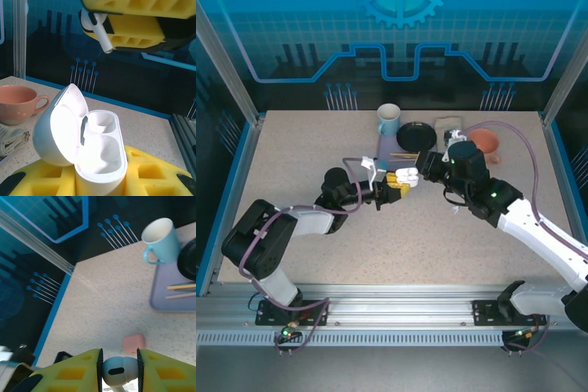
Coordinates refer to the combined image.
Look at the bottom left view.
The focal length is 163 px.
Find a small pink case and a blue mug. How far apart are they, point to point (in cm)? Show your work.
Small pink case: at (133, 343), depth ≈ 40.0 cm
Blue mug: at (160, 239), depth ≈ 38.8 cm
Difference in the image plane ≈ 26.0 cm
Depth difference = 40.0 - 38.8 = 1.2 cm
Straight-line distance = √(difference in the image plane² + depth difference²) = √(26.0² + 1.2²) = 26.0 cm
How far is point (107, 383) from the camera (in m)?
0.09
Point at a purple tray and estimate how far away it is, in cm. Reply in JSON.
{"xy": [183, 301], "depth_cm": 39.0}
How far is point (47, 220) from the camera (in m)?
0.63
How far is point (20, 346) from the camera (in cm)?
16.2
